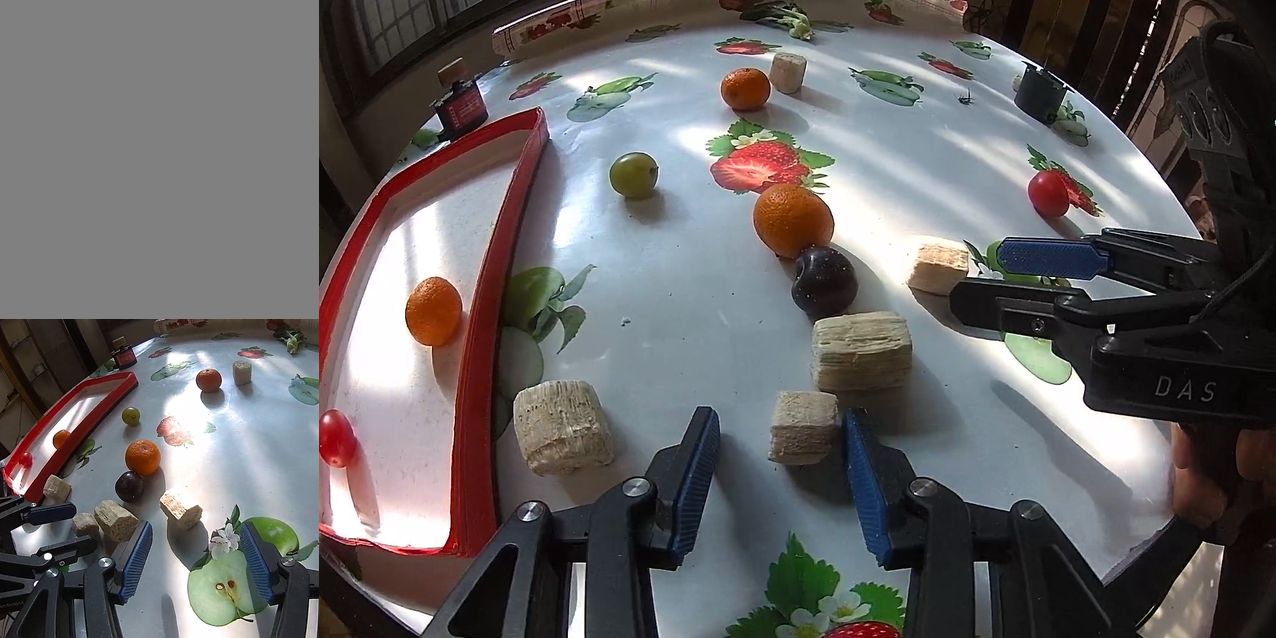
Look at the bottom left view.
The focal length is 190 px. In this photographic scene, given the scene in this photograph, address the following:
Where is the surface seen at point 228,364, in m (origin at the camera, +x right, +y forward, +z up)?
(0.117, 0.287, 0.208)

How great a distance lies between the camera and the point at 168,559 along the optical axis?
0.453 ft

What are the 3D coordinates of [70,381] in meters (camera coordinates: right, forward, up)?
(-1.071, 1.816, 1.073)

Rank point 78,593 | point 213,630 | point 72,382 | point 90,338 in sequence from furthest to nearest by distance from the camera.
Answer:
point 72,382
point 90,338
point 213,630
point 78,593

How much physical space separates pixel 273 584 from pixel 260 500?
8.8cm

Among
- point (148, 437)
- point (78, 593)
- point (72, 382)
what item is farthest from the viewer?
point (72, 382)

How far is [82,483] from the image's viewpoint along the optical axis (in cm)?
22.9

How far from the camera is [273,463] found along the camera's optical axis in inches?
5.86

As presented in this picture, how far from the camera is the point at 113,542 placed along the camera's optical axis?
6.49 inches

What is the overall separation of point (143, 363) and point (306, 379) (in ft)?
1.296

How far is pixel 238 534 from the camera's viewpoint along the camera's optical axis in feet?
0.419

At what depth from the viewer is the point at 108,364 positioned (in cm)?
49.7

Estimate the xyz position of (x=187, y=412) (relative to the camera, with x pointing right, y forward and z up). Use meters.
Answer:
(0.035, 0.234, 0.085)

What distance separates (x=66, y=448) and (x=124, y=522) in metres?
0.174

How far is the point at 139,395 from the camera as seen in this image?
1.039 ft

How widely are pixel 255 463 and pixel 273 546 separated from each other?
0.314 feet

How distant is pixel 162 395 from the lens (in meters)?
0.286

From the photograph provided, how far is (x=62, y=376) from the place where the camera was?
172.4cm

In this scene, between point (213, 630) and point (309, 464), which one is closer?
point (213, 630)

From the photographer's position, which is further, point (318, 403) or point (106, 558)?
point (318, 403)

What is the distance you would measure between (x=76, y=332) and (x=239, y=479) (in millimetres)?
2124

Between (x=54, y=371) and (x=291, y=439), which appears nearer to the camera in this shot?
(x=291, y=439)

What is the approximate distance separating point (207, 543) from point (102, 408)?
263mm
